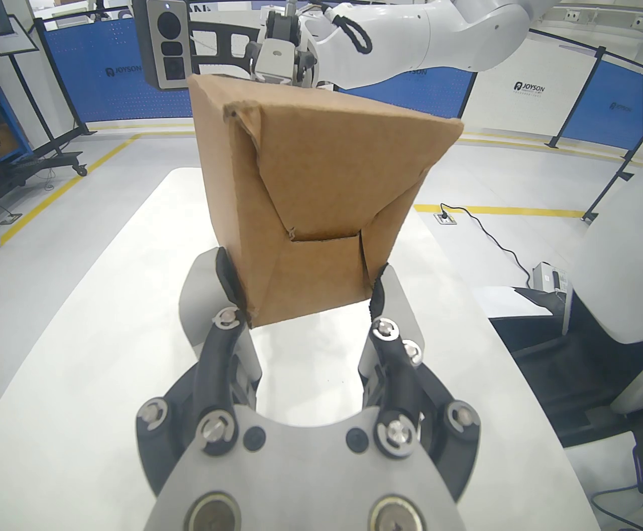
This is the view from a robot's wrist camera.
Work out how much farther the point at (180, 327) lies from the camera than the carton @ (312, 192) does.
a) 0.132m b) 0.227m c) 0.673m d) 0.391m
b
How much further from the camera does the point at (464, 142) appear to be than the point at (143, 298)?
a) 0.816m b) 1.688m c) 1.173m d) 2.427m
d
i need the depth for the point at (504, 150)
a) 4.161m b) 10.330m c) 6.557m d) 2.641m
d
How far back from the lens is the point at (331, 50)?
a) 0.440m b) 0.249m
b
